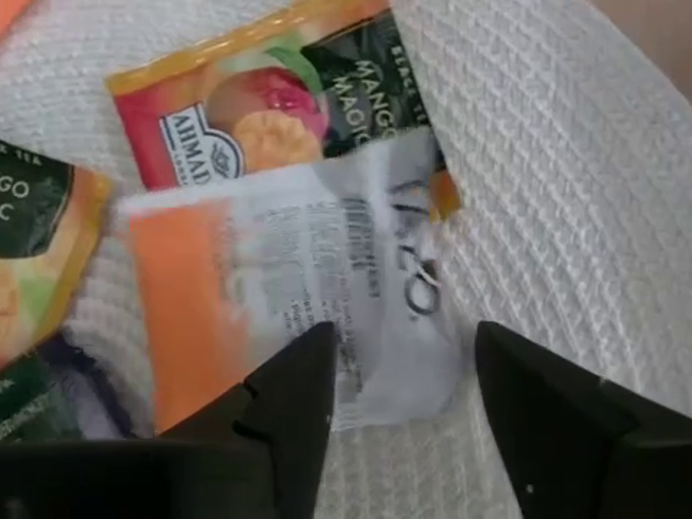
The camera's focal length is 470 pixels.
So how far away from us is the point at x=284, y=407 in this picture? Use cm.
Roughly 7 centimetres.
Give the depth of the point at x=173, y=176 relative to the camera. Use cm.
I'd estimate 12 centimetres.
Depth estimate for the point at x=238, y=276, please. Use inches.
The depth is 5 inches.
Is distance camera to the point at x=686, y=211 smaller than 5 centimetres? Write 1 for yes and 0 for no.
0
